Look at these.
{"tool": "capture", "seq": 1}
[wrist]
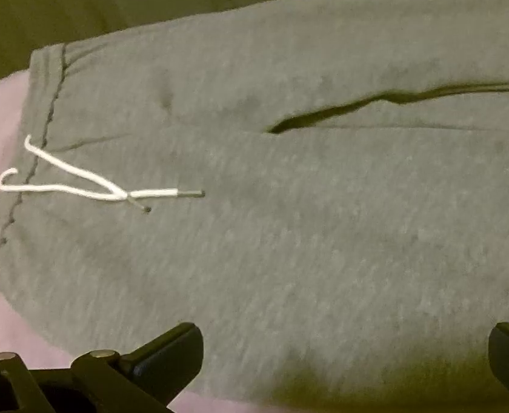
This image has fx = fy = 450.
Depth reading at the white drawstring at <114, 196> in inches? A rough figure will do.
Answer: Estimated at 15 in.
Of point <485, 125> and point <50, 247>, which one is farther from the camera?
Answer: Point <50, 247> is further.
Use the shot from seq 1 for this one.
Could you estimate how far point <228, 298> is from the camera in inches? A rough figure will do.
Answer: 12 in from the camera.
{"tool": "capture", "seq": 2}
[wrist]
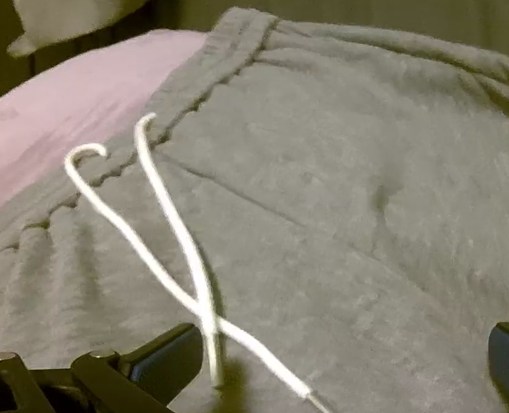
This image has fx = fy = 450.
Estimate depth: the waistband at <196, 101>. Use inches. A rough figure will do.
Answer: Close to 12 in.
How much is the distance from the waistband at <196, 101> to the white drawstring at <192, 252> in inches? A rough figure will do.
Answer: Around 5 in, point to point.
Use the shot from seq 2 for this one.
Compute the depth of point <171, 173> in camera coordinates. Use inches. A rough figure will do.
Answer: 10 in or so.
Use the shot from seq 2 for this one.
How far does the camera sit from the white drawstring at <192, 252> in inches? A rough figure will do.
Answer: The white drawstring at <192, 252> sits about 8 in away.
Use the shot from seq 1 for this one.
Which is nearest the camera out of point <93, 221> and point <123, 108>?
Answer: Should be point <93, 221>.
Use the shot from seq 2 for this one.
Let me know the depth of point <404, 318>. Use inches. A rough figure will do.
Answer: Maybe 7 in.
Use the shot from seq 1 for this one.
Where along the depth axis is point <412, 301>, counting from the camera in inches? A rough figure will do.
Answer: Approximately 10 in.
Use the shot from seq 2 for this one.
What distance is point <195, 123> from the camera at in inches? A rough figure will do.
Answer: 12 in or so.
